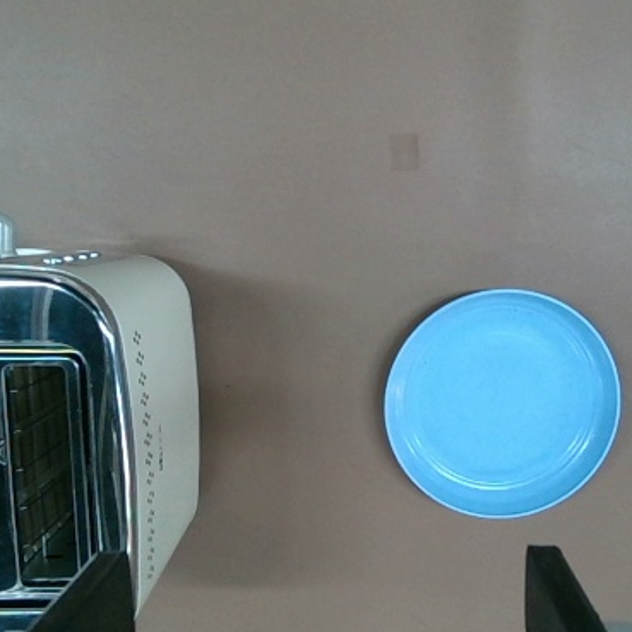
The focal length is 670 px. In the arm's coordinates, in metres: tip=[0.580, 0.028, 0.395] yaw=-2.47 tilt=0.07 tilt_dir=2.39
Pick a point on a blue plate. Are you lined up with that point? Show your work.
Blue plate: pixel (500, 389)
Going straight down, the gripper lands at: (358, 308)
Error right in the image ≈ 0.121 m
Error up in the image ≈ -0.072 m
Image right, in the arm's axes = (cos(yaw), sin(yaw)) = (cos(-2.47), sin(-2.47)) = (-0.783, -0.622)
Image up, in the arm's axes = (-sin(yaw), cos(yaw)) = (0.622, -0.783)
Move = error right · image right + error up · image up = 0.121 · (-0.783, -0.622) + (-0.072) · (0.622, -0.783) = (-0.140, -0.019) m
Goal = tip + move = (0.580, 0.028) + (-0.140, -0.019) = (0.440, 0.009) m
Length of the move = √((-0.140)² + (-0.019)²) = 0.141 m
Lined up (within 0.02 m)? 0.141 ≥ 0.02, so no
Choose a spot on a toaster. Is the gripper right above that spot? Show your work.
Toaster: pixel (74, 341)
Going straight down, the gripper lands at: (358, 308)
Error right in the image ≈ -0.158 m
Error up in the image ≈ 0.015 m, after correcting for the viewing angle (in raw pixels, the point is below the landing spot)
Image right, in the arm's axes = (cos(yaw), sin(yaw)) = (cos(-2.47), sin(-2.47)) = (-0.783, -0.622)
Image up, in the arm's axes = (-sin(yaw), cos(yaw)) = (0.622, -0.783)
Move = error right · image right + error up · image up = -0.158 · (-0.783, -0.622) + 0.015 · (0.622, -0.783) = (0.133, 0.087) m
Goal = tip + move = (0.580, 0.028) + (0.133, 0.087) = (0.713, 0.115) m
Length of the move = √(0.133² + 0.087²) = 0.159 m
Lined up (within 0.02 m)? 0.159 ≥ 0.02, so no
